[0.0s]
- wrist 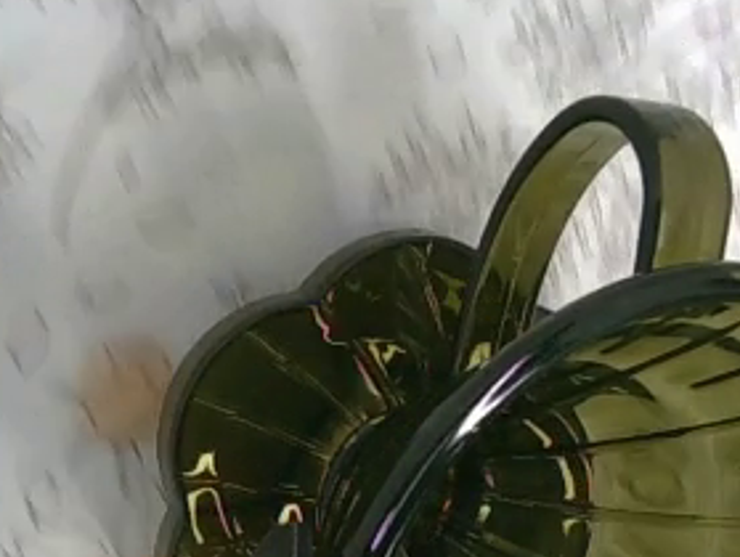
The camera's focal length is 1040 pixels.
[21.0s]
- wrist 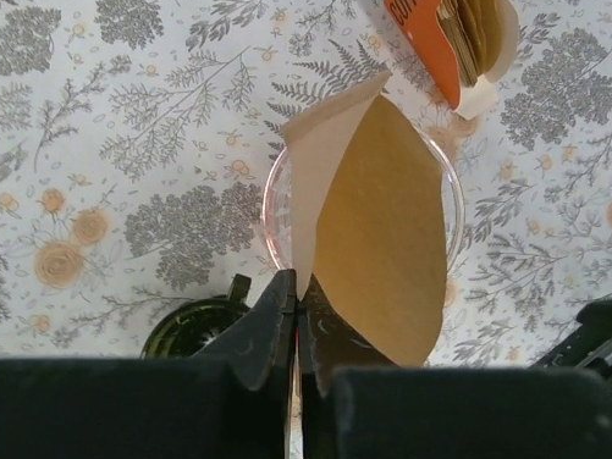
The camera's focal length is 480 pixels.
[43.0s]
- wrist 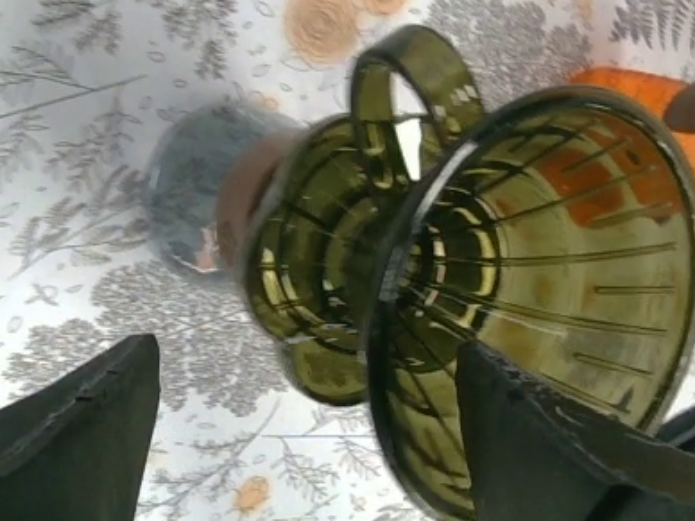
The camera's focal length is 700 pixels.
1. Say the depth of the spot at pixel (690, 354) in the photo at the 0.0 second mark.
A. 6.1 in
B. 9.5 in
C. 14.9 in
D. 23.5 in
A
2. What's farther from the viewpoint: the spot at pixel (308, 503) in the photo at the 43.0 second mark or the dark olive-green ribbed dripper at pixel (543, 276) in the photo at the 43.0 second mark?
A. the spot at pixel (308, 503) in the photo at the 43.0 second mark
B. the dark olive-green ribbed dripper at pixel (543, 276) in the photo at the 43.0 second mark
A
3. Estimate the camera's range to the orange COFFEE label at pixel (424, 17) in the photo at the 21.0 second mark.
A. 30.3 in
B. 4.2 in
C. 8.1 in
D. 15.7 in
D
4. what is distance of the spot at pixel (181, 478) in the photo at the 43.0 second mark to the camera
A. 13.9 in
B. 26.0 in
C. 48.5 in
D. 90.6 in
A
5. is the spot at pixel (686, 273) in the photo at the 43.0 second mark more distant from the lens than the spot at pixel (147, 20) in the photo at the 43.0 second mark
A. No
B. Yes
A
